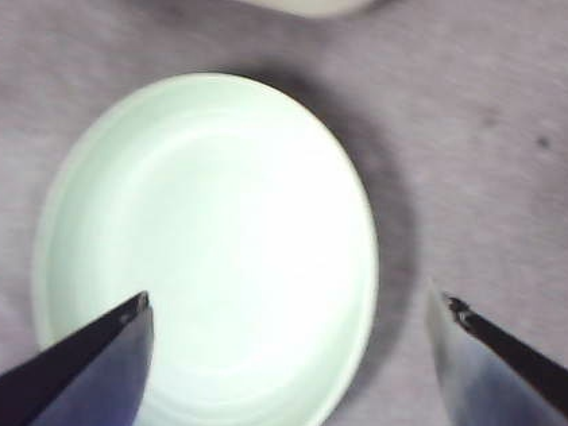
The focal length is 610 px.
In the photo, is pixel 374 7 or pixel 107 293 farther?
pixel 107 293

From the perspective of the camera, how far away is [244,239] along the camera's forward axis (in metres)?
0.31

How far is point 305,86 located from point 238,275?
10.2 cm

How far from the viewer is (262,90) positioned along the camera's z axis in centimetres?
29.6

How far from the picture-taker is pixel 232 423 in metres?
0.30

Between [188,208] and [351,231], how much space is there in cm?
9.4

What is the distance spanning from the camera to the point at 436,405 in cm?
27.0

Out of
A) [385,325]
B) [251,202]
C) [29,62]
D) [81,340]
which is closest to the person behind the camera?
[81,340]

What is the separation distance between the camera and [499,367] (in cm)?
9.9

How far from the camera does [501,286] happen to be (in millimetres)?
260

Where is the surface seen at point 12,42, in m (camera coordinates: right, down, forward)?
(-0.179, -0.113, 0.404)

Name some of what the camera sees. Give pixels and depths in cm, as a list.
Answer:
- plate (204,260): 32.2 cm

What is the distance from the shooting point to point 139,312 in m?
0.12

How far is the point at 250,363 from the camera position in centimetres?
30.6

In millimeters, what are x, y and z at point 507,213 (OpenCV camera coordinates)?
(96, 0, 260)

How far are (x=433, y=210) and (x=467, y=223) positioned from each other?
0.62 inches

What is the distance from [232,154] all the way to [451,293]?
13.0 centimetres

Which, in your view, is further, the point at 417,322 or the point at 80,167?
the point at 80,167
